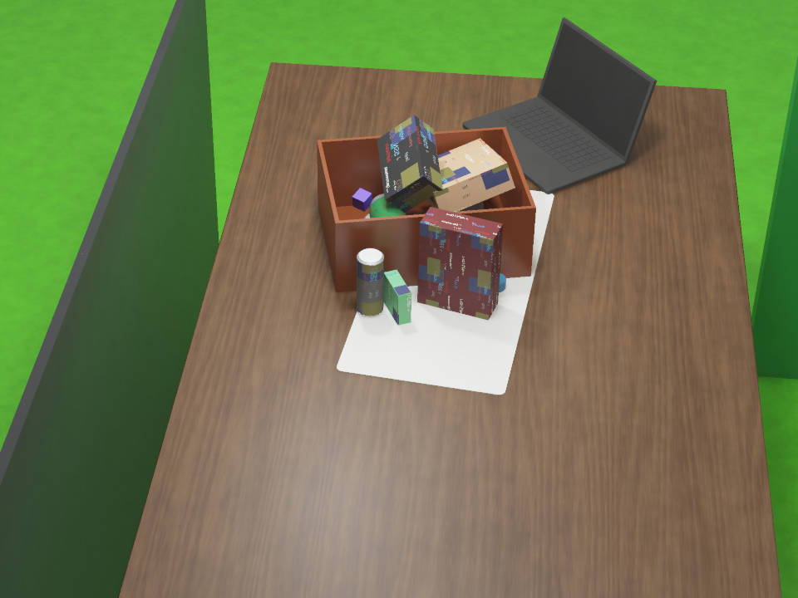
1. Depth ordering question: the laptop at (x=576, y=113) in front of the can at (x=370, y=281) relative to the camera?
no
2. distance camera the box at (x=397, y=297)
Measure in meters.
It's roughly 3.44 m from the lens.
3. Please tell me the depth of the point at (x=325, y=155) as seen from the camera. Measure in meters.
About 3.71 m.
